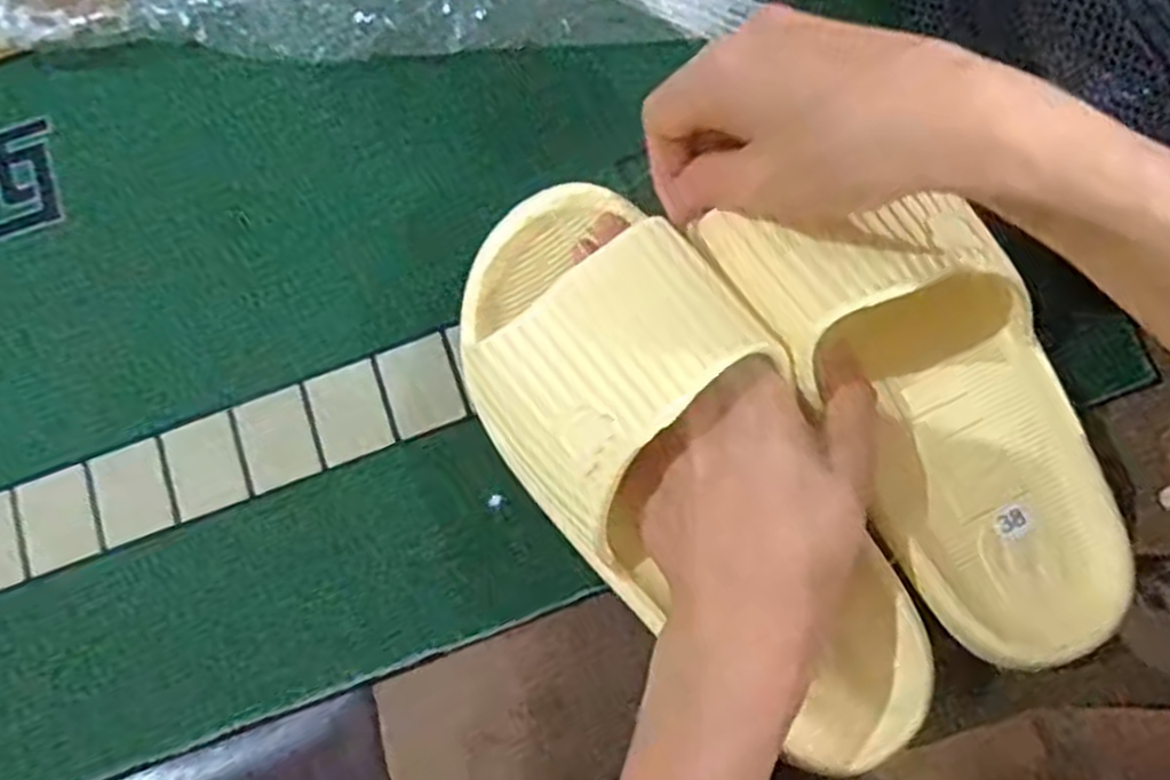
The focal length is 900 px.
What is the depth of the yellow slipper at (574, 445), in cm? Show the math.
Edge pixels: (495, 227), (921, 726)
Actual span across the line of sight ~ 23.5 cm
Span in pixels = sqrt((921 - 495)**2 + (726 - 227)**2) = 656 px
Depth = focal length * actual span / span in pixels = 900 * 23.5 / 656 = 32.2 cm
